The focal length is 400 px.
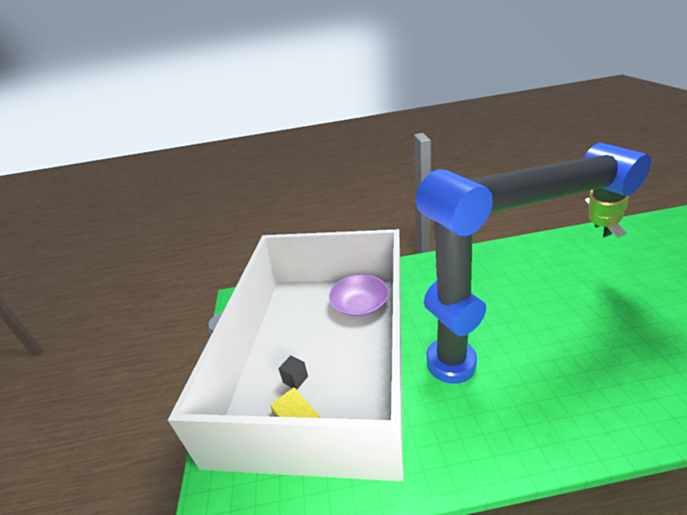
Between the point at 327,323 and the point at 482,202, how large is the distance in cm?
58.1

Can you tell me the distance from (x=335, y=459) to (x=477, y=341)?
0.459m

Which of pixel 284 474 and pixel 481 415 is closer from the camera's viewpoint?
pixel 284 474

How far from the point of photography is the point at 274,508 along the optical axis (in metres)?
0.710

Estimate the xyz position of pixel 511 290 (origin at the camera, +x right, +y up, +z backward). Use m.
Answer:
(0.467, -0.092, -1.101)

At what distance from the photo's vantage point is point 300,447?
69.3cm

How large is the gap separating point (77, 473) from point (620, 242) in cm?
213.1

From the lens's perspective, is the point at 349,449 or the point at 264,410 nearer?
the point at 349,449

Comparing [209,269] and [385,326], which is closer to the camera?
[385,326]

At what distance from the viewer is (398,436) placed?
63.9 cm

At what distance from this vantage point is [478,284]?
1.137 metres

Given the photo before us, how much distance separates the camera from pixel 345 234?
3.686 feet

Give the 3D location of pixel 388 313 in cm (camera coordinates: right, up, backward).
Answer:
(12.3, -15.3, -107.9)

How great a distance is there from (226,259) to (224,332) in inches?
74.95

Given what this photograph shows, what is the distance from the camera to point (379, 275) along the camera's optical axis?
1.194m

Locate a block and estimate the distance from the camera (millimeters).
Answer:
(293,372), 884 millimeters

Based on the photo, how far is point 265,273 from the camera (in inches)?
45.36

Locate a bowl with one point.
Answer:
(358, 295)

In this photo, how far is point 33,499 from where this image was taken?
4.909 ft
